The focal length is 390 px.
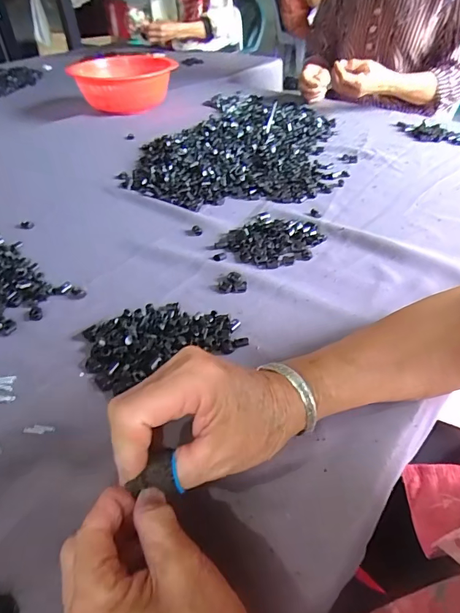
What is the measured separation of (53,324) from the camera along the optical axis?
392 mm

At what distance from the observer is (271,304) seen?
1.351ft

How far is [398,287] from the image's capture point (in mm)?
430

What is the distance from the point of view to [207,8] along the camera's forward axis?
1.520 m

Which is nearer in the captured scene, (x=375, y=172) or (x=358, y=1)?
(x=375, y=172)

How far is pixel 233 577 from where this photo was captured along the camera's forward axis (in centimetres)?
23.0

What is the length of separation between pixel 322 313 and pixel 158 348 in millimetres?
167

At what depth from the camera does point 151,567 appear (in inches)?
7.49

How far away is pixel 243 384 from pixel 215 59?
162.5 cm

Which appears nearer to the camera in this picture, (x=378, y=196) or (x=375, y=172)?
(x=378, y=196)

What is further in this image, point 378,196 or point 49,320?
point 378,196

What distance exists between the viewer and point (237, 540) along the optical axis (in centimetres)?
24.4

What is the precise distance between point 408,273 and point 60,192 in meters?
0.882

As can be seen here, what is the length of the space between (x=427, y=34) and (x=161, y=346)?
38.13 inches

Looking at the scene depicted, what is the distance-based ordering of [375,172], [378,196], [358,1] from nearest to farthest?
[378,196], [375,172], [358,1]

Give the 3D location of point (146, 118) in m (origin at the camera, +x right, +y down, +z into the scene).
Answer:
(-0.190, -0.428, 0.895)

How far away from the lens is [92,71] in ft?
3.012

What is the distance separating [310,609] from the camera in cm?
22.7

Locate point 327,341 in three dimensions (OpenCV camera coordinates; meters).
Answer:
(0.093, 0.033, 0.374)

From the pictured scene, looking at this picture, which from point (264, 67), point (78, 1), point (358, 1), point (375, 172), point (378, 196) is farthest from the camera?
point (78, 1)

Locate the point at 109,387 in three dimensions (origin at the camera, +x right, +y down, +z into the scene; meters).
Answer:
(-0.102, 0.068, 0.333)

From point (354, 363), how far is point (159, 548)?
16.4cm

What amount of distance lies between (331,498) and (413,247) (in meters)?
0.331
